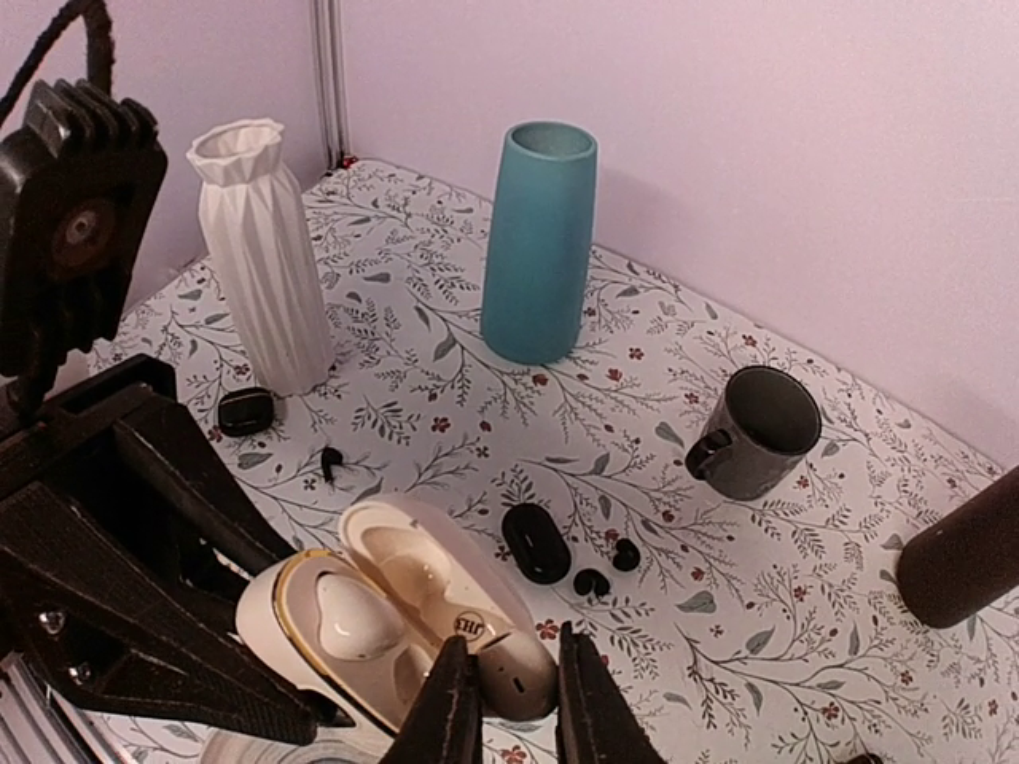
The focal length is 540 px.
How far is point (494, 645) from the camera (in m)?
0.086
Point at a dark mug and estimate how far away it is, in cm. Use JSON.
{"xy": [749, 462], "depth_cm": 39.3}
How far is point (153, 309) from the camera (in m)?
0.534
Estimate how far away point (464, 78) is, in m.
0.600
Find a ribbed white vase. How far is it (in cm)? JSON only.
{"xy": [249, 206], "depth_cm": 32.7}
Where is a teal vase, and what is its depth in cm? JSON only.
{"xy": [543, 215], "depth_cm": 39.8}
